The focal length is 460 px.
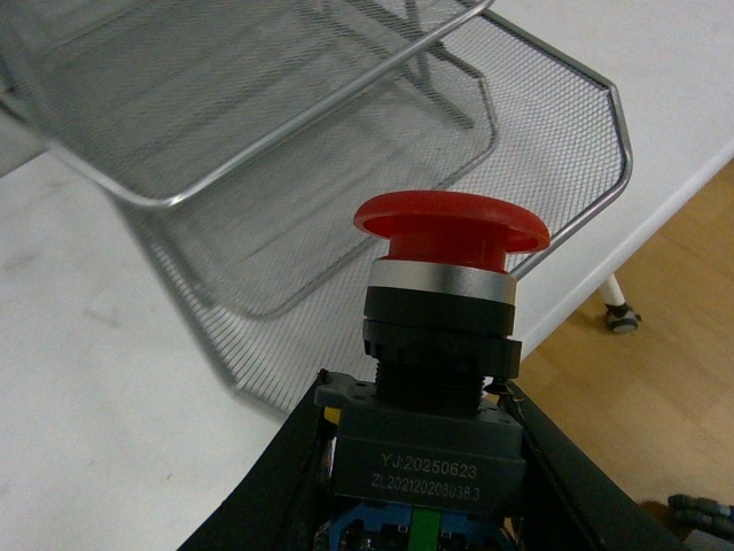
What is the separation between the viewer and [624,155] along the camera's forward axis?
0.765 feet

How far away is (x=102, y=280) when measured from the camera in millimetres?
373

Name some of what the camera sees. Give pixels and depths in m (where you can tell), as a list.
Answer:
- button (440, 334): 0.077 m
- rack (288, 173)

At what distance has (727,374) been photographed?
950mm

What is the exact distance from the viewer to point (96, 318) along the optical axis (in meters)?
0.36

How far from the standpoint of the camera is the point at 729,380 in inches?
37.21

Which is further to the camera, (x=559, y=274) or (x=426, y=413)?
(x=559, y=274)

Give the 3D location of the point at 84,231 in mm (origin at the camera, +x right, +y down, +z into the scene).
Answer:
(-250, -45, 401)

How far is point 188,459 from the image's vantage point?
294mm

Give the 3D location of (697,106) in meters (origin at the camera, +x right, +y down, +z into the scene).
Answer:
(0.290, -0.154, 0.397)

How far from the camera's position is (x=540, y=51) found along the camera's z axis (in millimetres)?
234

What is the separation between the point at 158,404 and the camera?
0.32 metres

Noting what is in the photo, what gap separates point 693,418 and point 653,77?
0.80 meters

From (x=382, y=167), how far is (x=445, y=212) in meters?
0.32

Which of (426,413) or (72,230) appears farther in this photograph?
(72,230)

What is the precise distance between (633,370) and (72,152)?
107.8 cm

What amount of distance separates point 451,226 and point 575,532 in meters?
0.05

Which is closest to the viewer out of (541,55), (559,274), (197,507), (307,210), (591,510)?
(591,510)
